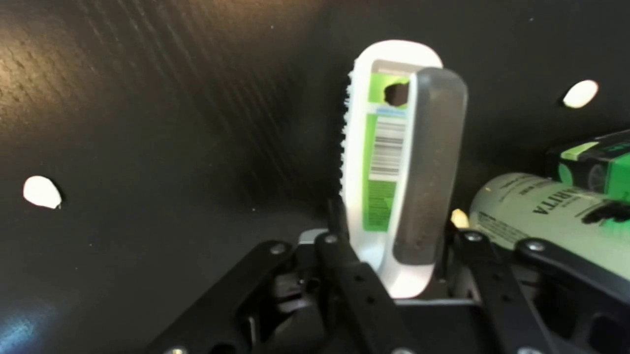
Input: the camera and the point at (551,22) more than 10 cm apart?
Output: yep
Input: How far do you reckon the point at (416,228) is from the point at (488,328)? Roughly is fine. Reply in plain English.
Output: Around 4 cm.
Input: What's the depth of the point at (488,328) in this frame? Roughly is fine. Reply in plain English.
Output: Its depth is about 8 cm.
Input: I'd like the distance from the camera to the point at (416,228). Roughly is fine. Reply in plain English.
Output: The point at (416,228) sits about 12 cm away.
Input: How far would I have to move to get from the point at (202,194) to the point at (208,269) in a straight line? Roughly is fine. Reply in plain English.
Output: My estimate is 4 cm.
